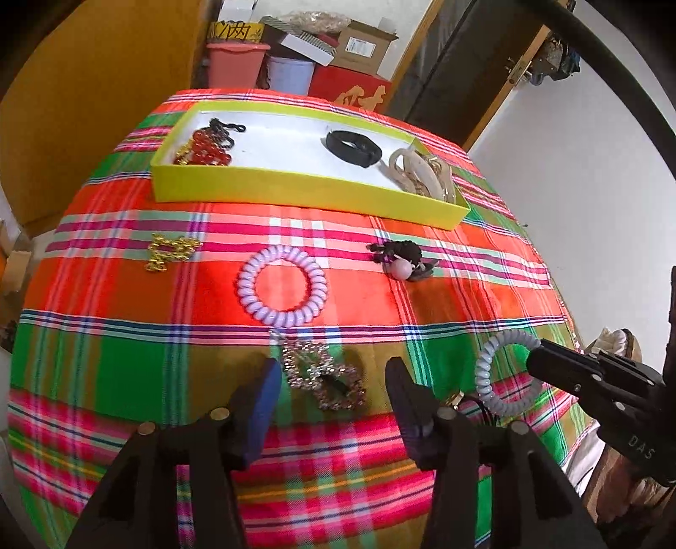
1. Roughly how far is pixel (423, 125) from pixel (338, 118) in the actual scene?
Around 190.1 cm
2. Please determine how far apart the yellow tray at (295, 194) and pixel (364, 321) are.
Around 10.4 cm
3. Quick check: how far is pixel (281, 426) from pixel (425, 433)?
Around 7.3 cm
